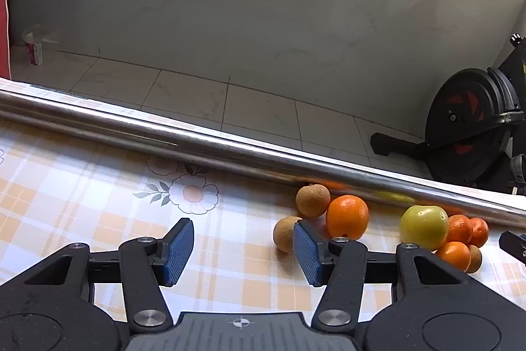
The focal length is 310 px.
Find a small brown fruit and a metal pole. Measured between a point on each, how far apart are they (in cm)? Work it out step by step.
Small brown fruit: pixel (314, 198), depth: about 24.1 cm
Metal pole: pixel (246, 158), depth: about 25.6 cm
Gap in the image plane: about 6.1 cm
Depth gap = 25.6 - 24.1 = 1.5 cm
Total distance = sqrt(gap in the image plane^2 + depth gap^2) = sqrt(6.1^2 + 1.5^2) = 6.3 cm
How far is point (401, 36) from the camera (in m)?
1.105
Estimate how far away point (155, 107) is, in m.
1.102
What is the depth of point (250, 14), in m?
1.107
